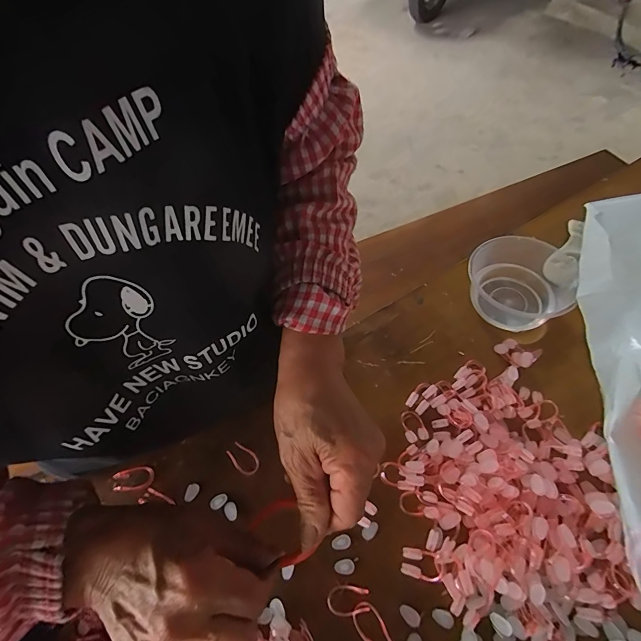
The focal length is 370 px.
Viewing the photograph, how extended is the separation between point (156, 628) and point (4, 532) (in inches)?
3.88

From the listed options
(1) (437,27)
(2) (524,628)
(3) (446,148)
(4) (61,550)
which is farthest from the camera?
(1) (437,27)

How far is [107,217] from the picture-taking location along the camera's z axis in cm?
14.7

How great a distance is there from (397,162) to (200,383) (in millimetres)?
1496

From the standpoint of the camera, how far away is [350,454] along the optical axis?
0.751 ft

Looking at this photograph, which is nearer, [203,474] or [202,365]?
[202,365]

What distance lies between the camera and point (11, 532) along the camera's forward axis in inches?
8.03

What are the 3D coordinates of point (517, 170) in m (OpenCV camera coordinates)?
(0.793, -0.601, 1.483)

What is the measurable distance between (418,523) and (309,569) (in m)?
0.108

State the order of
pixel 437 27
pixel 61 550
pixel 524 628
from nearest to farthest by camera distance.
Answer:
1. pixel 61 550
2. pixel 524 628
3. pixel 437 27

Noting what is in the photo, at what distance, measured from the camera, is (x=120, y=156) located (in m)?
0.139

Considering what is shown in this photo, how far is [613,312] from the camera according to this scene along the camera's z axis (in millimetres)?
321

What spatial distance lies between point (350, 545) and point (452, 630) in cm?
10.0

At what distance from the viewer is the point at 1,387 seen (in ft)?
0.525

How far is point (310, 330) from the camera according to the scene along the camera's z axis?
10.31 inches

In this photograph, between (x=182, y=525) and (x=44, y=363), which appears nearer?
(x=44, y=363)

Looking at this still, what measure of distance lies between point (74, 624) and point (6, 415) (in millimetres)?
259

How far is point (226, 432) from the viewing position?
421 millimetres

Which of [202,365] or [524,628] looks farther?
[524,628]

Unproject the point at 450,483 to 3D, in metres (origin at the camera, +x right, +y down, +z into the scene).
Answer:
(0.121, 0.152, 0.344)

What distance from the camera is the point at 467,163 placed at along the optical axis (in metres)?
1.576

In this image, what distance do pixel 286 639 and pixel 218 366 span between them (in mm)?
235

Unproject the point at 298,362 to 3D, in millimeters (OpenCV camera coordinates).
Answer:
(-15, 29, 255)
